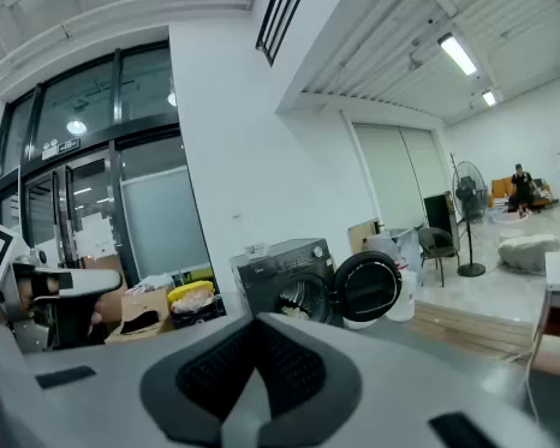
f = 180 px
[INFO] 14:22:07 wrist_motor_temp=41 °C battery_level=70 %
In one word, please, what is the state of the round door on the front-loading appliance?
Open
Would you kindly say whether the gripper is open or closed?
It is open.
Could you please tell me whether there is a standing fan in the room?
Yes, there is.
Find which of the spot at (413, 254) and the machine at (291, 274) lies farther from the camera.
spot at (413, 254)
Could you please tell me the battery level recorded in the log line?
70 %
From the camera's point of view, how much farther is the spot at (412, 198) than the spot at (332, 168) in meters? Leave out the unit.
0.86
